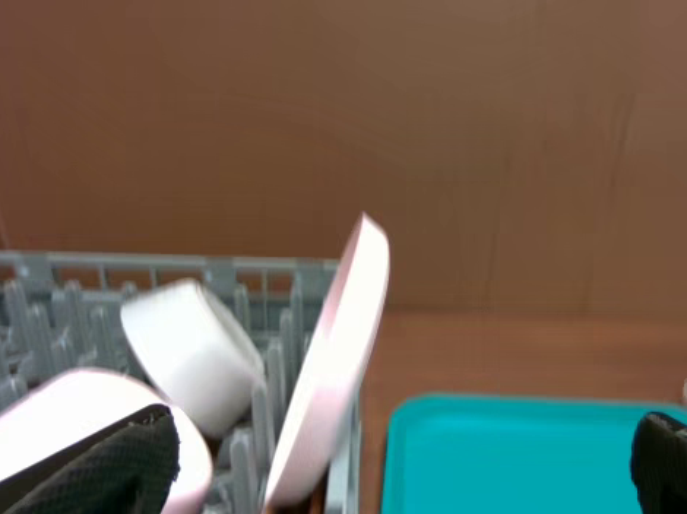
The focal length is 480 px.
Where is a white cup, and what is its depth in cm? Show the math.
Position in the image: (193, 348)
Edge pixels: (148, 292), (243, 415)
Apparent size = √((243 − 148)² + (415 − 292)²) = 155 px
True size ≈ 10.8 cm
Depth = focal length × true size ÷ apparent size = 480 × 10.8 ÷ 155 = 33.4 cm
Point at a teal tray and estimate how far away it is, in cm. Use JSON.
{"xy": [502, 460], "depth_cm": 39.1}
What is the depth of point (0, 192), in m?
0.558
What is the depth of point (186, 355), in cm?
30.2
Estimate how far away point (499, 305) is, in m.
0.654
